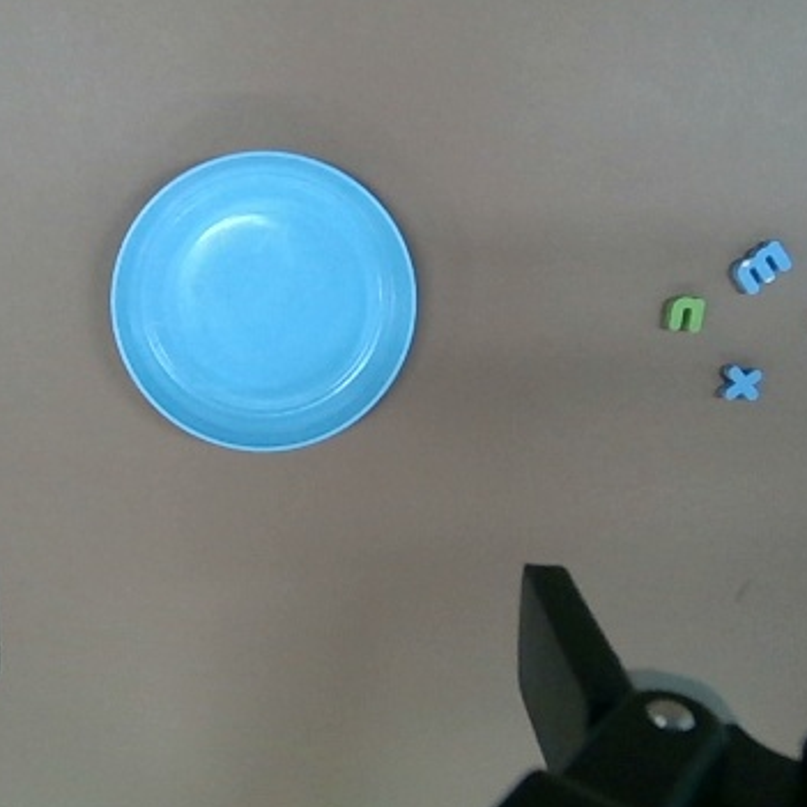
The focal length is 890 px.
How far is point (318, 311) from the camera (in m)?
0.61
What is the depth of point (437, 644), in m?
0.65
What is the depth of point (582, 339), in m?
0.63
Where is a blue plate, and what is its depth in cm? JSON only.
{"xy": [263, 281], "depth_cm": 60.3}
